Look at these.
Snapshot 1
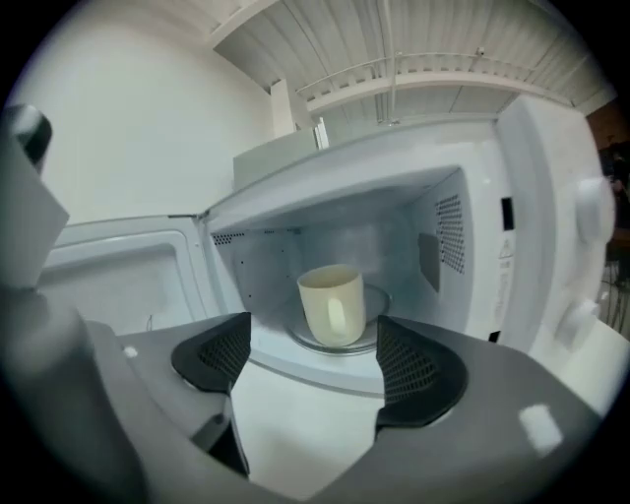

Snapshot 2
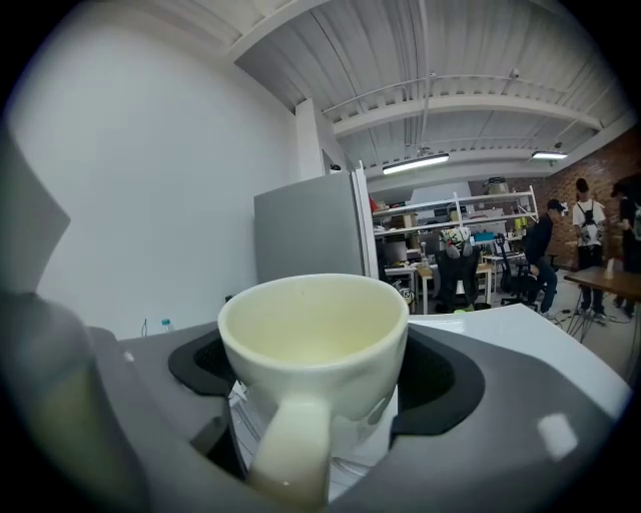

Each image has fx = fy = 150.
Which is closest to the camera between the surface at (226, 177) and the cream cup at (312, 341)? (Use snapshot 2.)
The cream cup at (312, 341) is nearer the lens.
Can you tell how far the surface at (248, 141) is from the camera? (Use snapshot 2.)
I'd estimate 32.5 inches.
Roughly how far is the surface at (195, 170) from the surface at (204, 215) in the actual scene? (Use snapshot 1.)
Approximately 29.3 inches.
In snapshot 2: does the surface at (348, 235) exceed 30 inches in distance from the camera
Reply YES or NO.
NO.
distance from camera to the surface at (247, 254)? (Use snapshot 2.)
Roughly 30.6 inches.
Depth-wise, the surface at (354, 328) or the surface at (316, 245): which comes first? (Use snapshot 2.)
The surface at (354, 328), I think.
